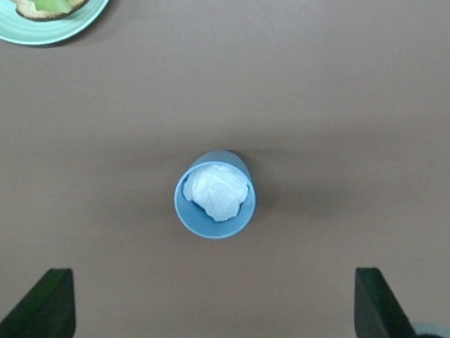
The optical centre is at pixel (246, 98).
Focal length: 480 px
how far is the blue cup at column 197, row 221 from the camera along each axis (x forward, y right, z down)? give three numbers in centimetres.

[49.3, -5.0, 12.7]

